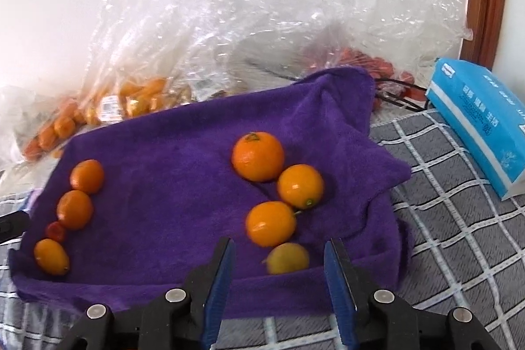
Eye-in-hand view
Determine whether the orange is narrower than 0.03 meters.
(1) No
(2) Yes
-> 1
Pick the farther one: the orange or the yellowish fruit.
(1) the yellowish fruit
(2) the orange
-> 2
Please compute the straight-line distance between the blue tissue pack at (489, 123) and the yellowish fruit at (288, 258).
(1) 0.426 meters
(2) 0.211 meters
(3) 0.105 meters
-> 2
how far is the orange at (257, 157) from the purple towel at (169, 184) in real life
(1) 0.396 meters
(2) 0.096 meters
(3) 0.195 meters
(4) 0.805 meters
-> 2
